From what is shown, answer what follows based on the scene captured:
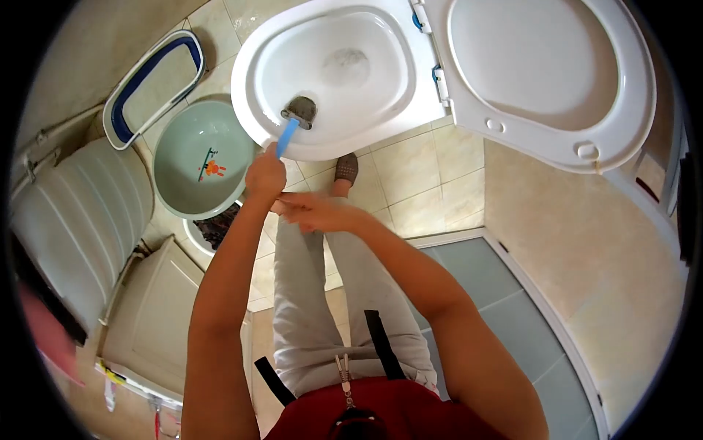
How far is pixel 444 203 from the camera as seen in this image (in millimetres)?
1153

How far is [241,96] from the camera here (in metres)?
0.386

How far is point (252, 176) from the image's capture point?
14.34 inches

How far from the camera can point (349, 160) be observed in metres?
0.906

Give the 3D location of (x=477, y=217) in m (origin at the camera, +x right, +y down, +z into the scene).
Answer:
(0.807, 0.062, 1.288)

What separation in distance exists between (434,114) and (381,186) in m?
0.576

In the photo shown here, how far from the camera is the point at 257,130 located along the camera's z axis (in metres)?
0.431

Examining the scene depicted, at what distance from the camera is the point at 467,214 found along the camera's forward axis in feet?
4.036

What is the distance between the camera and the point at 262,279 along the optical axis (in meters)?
1.206

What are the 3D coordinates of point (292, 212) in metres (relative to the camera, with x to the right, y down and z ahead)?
(-0.099, 0.007, 0.367)

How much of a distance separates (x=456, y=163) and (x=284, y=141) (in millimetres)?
902

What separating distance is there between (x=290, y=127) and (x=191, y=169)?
551 mm

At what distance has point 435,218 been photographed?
1.198 metres

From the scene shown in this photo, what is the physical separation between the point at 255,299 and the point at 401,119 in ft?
4.358

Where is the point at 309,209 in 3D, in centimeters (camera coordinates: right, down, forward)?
(-6.8, 0.2, 35.7)

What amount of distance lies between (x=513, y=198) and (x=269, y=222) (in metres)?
1.240

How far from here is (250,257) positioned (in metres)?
0.313

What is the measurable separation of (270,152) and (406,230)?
3.101 feet
